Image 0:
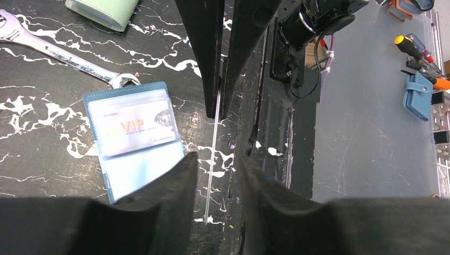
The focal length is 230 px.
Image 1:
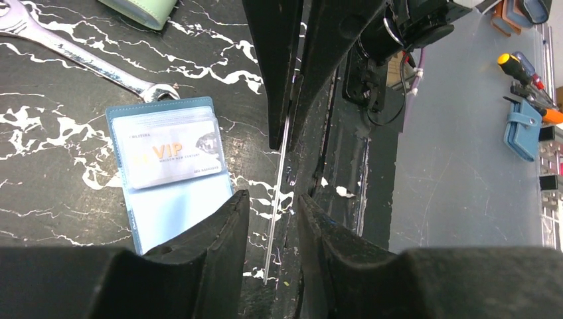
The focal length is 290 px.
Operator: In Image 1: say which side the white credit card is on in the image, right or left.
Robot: left
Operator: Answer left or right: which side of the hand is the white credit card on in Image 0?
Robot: left
